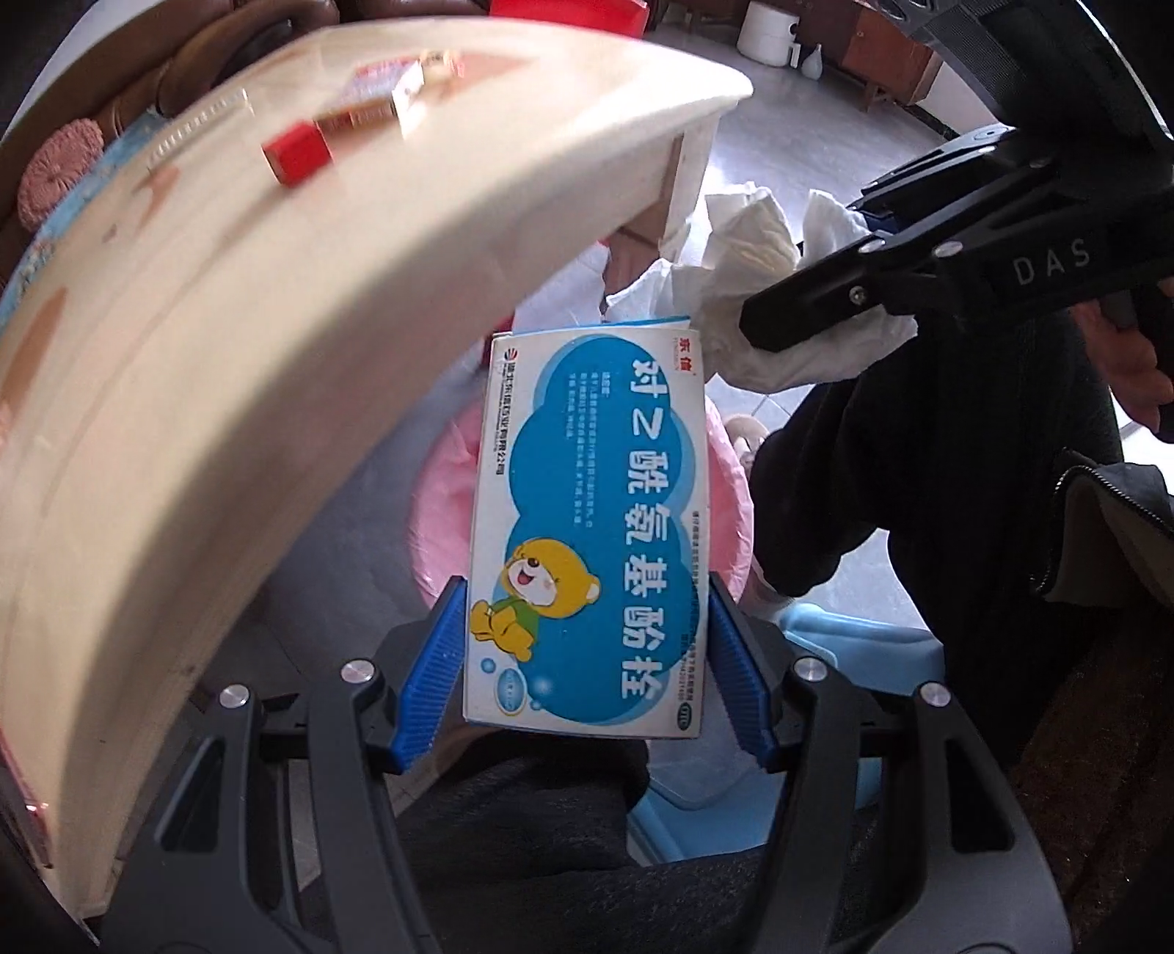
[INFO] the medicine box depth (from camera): 11 cm
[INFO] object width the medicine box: 6 cm
